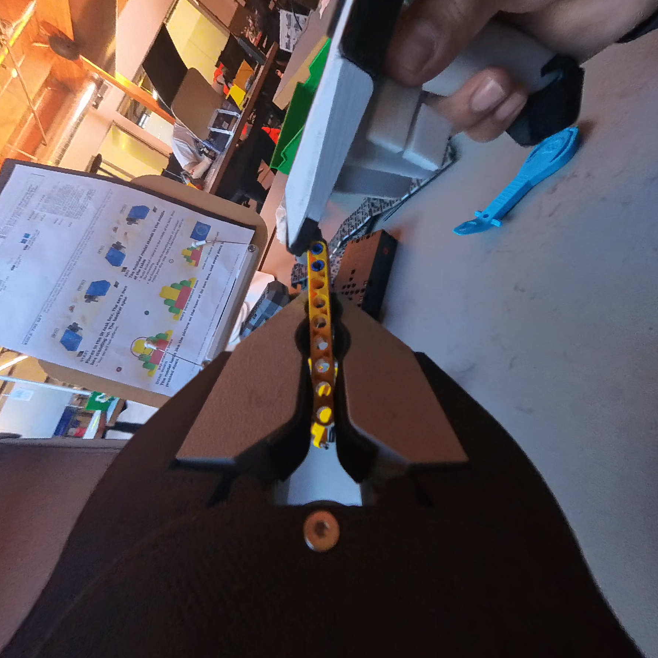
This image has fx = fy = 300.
which is nearer, point column 262, row 154 or point column 247, row 224 Going with point column 247, row 224.
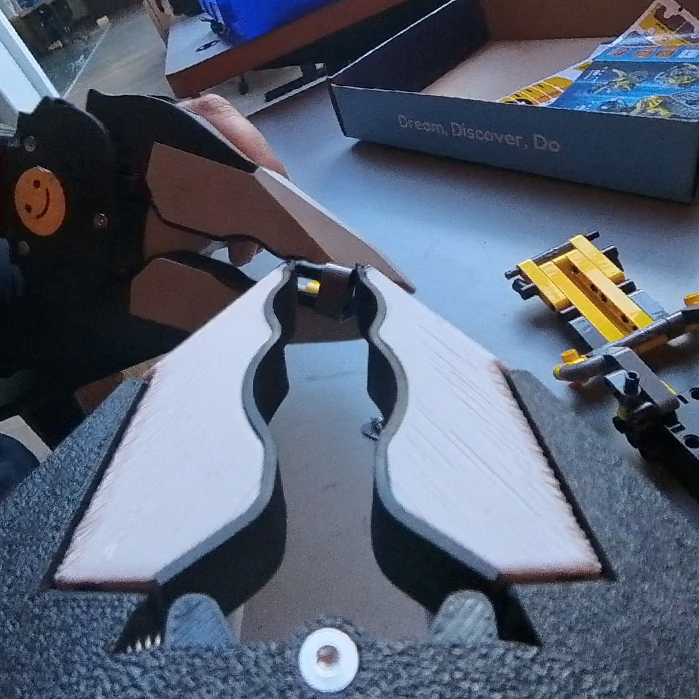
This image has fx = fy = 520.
which is nearer, point column 649, row 552 or point column 493, row 16 Going with point column 649, row 552.
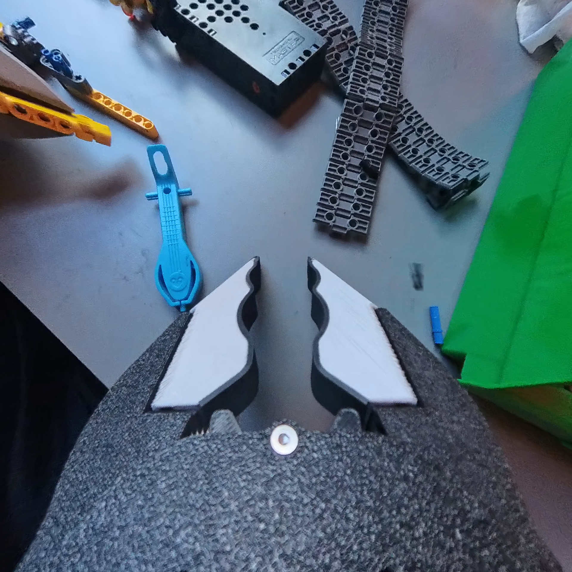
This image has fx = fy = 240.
which is nearer, point column 101, row 34 or point column 221, row 302 Going with point column 221, row 302.
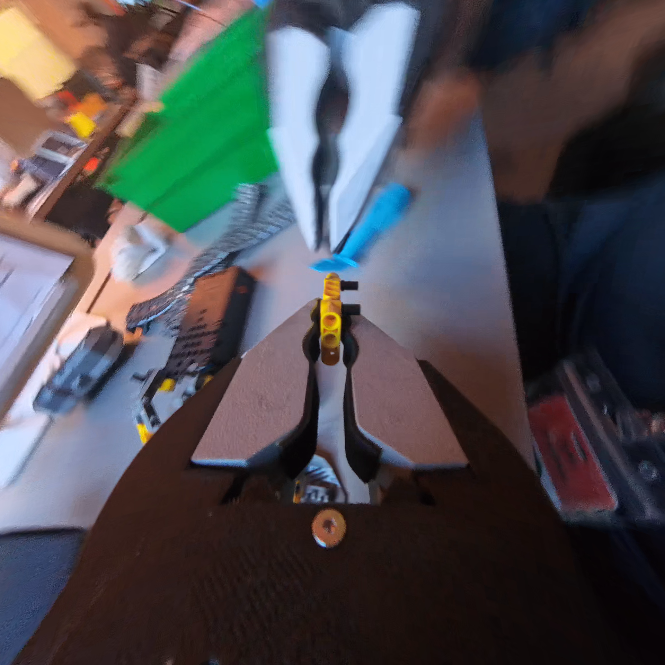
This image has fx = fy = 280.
which is nearer, point column 406, row 404 or point column 653, row 16 Going with point column 406, row 404.
